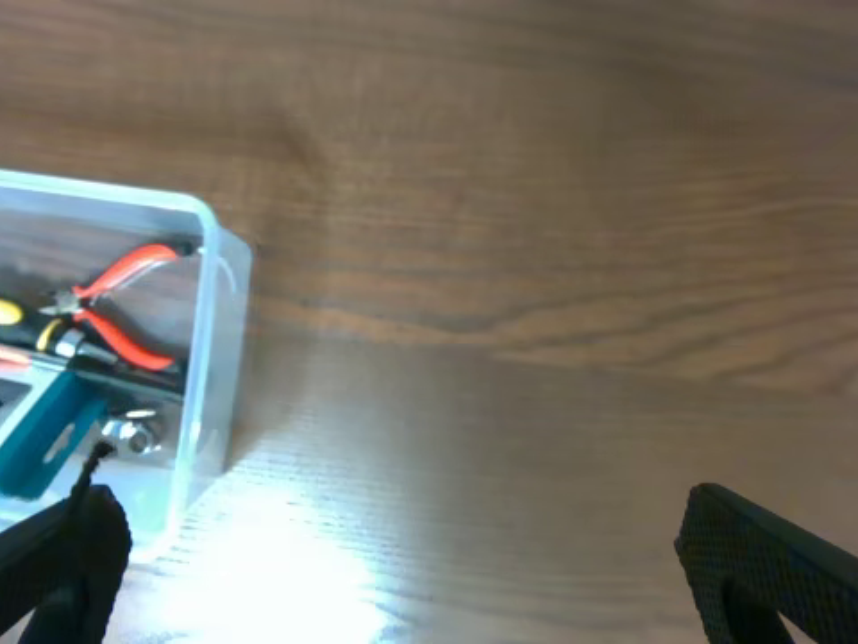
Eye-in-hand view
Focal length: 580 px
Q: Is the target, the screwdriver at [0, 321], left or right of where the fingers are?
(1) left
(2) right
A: (1)
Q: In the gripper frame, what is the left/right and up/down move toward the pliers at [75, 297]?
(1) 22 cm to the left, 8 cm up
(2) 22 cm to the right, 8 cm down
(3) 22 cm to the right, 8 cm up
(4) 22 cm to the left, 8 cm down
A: (4)
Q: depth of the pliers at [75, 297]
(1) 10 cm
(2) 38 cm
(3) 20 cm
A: (2)
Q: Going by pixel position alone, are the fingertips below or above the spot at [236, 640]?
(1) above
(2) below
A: (1)
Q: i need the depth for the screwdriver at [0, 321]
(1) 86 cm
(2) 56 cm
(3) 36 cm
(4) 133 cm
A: (3)
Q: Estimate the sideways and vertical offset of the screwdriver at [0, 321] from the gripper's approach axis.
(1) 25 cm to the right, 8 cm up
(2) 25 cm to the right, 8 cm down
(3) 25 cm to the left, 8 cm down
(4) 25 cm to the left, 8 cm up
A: (3)
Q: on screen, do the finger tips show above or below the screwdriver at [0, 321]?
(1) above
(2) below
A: (2)
